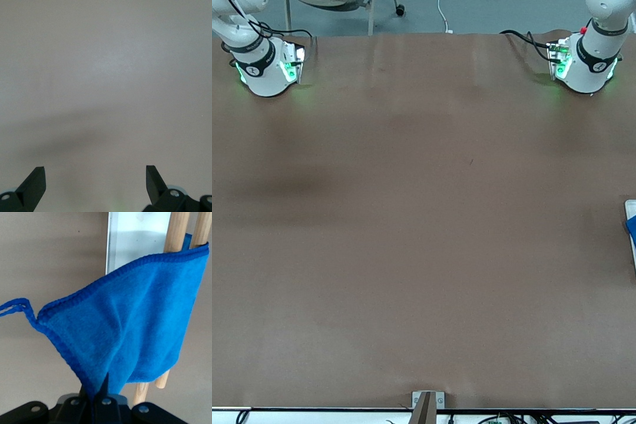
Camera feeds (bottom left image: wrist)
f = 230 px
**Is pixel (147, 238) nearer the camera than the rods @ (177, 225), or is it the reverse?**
The rods @ (177, 225)

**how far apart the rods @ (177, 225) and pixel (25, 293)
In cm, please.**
23.5 cm

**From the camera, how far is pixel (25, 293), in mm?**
328 mm

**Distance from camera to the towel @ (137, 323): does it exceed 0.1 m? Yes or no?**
Yes

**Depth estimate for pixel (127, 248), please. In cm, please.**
31.4 cm

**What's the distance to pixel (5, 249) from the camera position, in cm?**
29.5 cm

